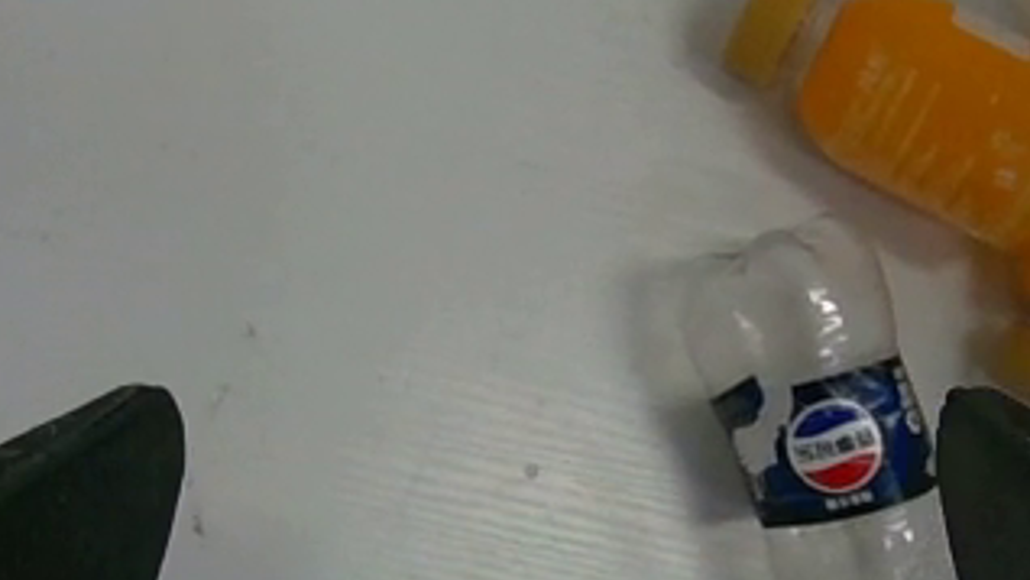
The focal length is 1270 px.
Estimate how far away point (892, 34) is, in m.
0.386
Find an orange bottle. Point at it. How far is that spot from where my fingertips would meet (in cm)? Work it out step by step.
Where the fingertips would meet: at (554, 413), depth ~ 14.9 cm
Orange bottle: at (931, 102), depth ~ 38.3 cm
Forward = object depth - fingertip depth = 38.3 - 14.9 = 23.4 cm
Right of the fingertips ~ 10.5 cm
Down from the fingertips ~ -6.8 cm
Total distance = sqrt(forward**2 + right**2 + down**2) = sqrt(23.4**2 + 10.5**2 + (-6.8)**2) = 26.5 cm
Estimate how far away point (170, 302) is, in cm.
35.7
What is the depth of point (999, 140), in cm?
38.1
